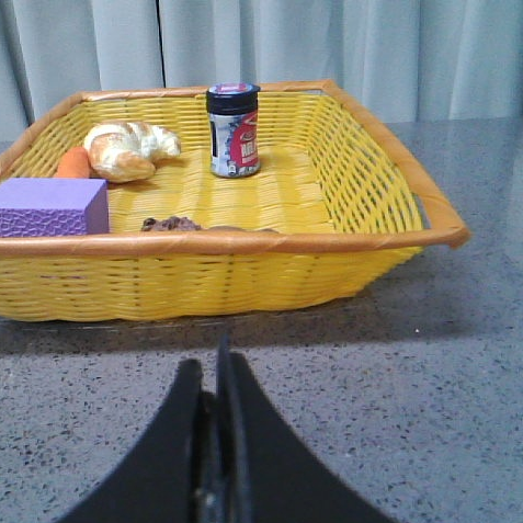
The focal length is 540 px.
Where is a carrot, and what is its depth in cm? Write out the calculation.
Location: (74, 165)
Edge pixels: (59, 162), (89, 162)
Size in the image = 89 − 59 = 30 px
Physical size ≈ 2.6 cm
Distance = focal length × physical size / size in the image = 540 × 2.6 / 30 = 46.8 cm
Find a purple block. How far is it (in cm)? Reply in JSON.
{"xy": [27, 205], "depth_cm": 28.5}
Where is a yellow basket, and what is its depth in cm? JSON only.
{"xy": [337, 183], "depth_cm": 43.2}
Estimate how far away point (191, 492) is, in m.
0.068
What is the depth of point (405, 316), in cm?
29.8
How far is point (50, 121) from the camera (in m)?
0.514
